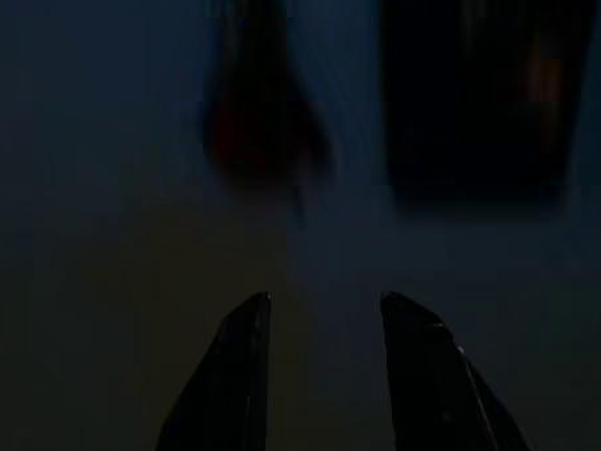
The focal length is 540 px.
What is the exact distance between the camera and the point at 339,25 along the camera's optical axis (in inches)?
7.65

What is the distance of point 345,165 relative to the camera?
0.717ft

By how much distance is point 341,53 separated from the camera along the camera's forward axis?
0.654ft

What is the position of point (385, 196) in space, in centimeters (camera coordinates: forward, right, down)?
(22.4, 3.5, -1.2)

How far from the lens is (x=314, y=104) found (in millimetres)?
209

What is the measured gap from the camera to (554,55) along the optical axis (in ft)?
0.623

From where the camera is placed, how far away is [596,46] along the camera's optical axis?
0.187 m

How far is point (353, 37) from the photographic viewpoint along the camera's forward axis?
196 millimetres

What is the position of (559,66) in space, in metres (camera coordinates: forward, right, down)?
(0.192, 0.091, -0.056)

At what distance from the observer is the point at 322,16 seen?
0.193 metres

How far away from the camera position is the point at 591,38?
18.6cm
